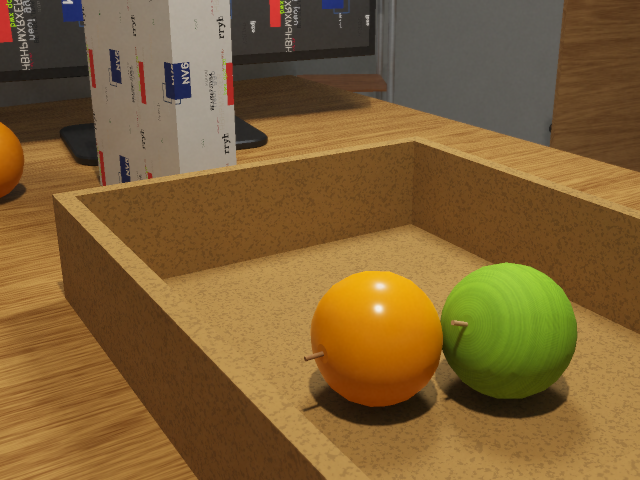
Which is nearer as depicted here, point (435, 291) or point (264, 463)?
point (264, 463)

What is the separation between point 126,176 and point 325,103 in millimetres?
476

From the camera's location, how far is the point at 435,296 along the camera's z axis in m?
0.561

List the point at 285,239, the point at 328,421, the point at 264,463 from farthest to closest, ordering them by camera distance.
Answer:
the point at 285,239, the point at 328,421, the point at 264,463

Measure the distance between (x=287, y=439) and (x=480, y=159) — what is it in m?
0.380

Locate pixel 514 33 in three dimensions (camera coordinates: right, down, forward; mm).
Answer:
(847, -899, 3581)

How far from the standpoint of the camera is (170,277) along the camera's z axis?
0.592 meters

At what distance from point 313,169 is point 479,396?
9.77 inches

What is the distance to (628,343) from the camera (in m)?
0.497

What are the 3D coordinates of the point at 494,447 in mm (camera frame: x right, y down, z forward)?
(85, 101, 399)

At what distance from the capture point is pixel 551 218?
0.554m

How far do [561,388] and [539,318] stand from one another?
0.222 feet

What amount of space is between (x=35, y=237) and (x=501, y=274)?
41.8cm

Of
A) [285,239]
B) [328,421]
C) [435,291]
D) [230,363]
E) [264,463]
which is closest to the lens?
[264,463]

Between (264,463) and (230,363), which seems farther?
(230,363)

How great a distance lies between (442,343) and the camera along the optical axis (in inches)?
16.67

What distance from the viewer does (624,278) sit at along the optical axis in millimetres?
510

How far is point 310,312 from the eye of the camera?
1.767 feet

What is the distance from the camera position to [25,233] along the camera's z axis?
0.687m

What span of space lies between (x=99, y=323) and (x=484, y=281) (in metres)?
0.231

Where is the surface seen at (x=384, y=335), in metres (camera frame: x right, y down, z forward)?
(0.031, 0.046, 0.396)

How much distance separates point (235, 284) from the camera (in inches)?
22.86

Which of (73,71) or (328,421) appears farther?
(73,71)
